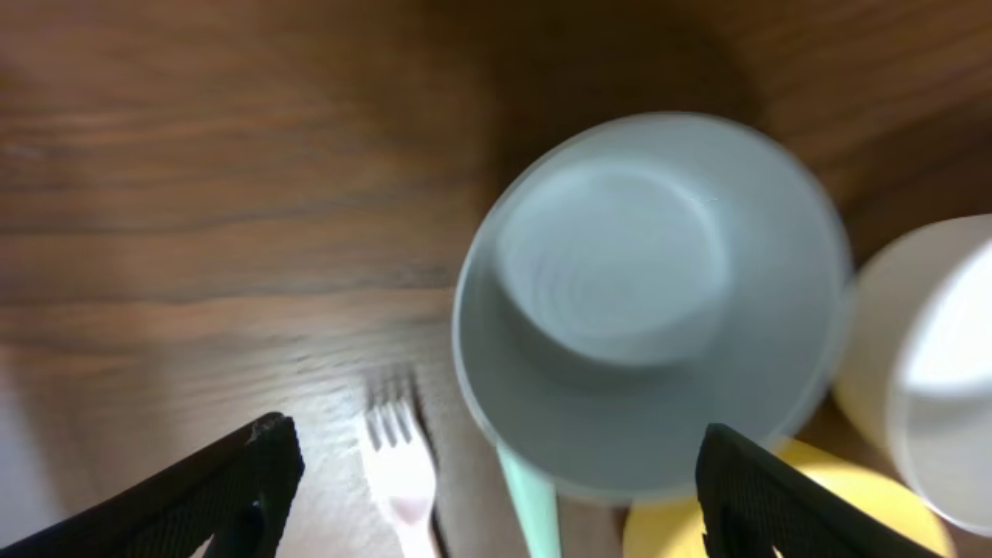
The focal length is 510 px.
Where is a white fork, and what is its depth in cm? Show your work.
Pixel: (397, 462)
Opposite edges: (371, 489), (434, 473)
Span in the image = √((434 - 371)² + (489 - 473)²) = 65 px
Real span ≈ 2.6 cm
Depth = focal length × real span / span in the image = 510 × 2.6 / 65 = 20.4 cm
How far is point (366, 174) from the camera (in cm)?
17.9
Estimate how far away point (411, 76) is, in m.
0.17
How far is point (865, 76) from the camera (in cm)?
18.8
